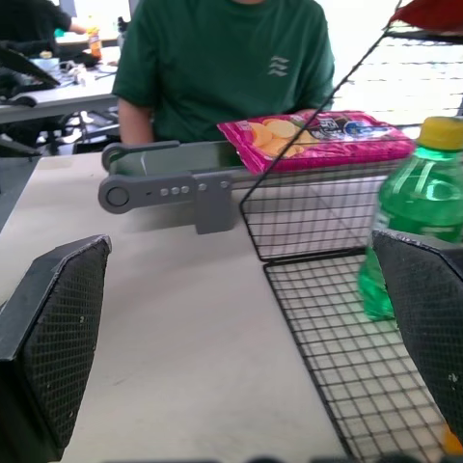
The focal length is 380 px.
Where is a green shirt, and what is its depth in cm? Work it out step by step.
Position in the image: (225, 64)
Endpoints: (117, 72), (333, 72)
Size in the image = 333 - 117 = 216 px
Actual size: about 52.5 cm
Depth = focal length * actual size / size in the image = 380 * 52.5 / 216 = 92.4 cm
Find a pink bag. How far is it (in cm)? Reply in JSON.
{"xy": [315, 134], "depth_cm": 44.8}
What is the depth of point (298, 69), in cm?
90.4
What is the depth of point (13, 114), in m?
1.031
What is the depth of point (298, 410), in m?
0.242
